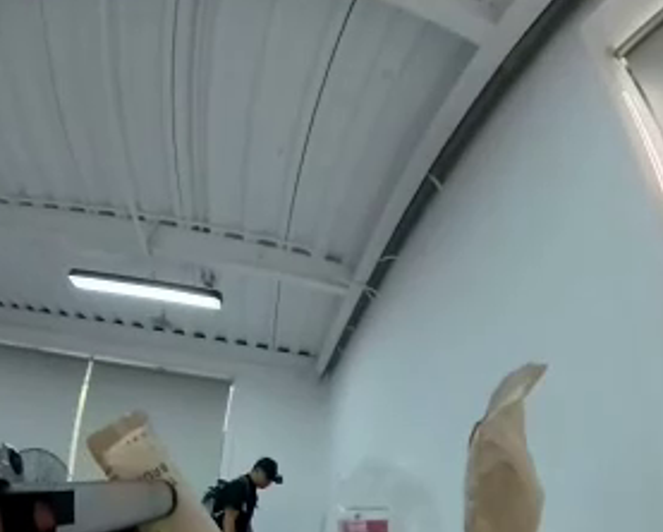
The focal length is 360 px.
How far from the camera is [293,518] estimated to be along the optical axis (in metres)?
3.584

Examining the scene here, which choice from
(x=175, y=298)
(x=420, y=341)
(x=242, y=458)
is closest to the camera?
(x=420, y=341)

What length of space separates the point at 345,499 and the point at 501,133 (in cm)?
156.3

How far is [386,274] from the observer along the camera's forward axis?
271.5cm

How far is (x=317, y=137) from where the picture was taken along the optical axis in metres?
2.163

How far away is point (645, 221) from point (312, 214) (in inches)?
88.00

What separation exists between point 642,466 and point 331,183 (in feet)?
7.393

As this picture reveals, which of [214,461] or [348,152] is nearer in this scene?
[348,152]

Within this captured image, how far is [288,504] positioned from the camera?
367.1 centimetres

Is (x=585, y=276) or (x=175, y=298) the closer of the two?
(x=585, y=276)

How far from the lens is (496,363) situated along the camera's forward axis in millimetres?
900

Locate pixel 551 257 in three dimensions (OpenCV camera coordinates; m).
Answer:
(0.525, -0.051, 0.805)

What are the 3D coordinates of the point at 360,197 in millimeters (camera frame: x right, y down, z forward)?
(169, -430, 2443)

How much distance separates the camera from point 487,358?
958 mm

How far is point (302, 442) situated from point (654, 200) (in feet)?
13.920

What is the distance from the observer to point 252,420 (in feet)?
13.666

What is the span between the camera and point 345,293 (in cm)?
294.7

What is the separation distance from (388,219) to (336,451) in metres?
2.030

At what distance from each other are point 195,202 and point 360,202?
44.42 inches

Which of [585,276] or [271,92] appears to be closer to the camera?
[585,276]

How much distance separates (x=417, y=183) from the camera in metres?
1.978

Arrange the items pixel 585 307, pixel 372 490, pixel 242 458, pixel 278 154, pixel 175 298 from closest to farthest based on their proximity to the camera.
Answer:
pixel 585 307 < pixel 372 490 < pixel 278 154 < pixel 175 298 < pixel 242 458

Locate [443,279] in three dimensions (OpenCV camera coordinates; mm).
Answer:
(461, 42, 1515)
